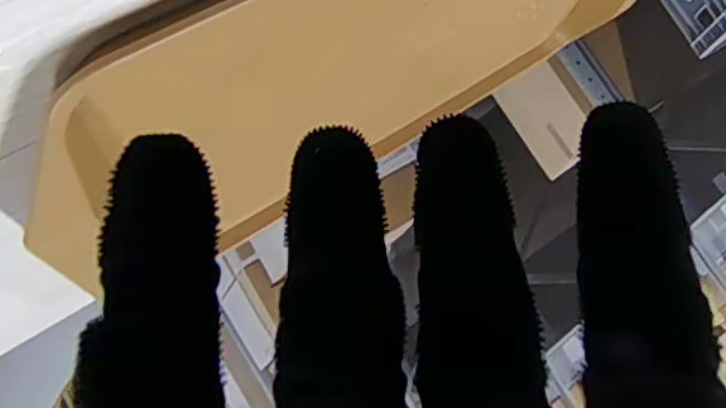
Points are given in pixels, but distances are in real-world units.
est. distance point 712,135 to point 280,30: 46 cm
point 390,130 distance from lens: 44 cm
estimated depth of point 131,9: 20 cm
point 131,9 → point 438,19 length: 17 cm
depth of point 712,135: 58 cm
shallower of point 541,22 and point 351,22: point 351,22
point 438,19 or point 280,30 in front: point 280,30
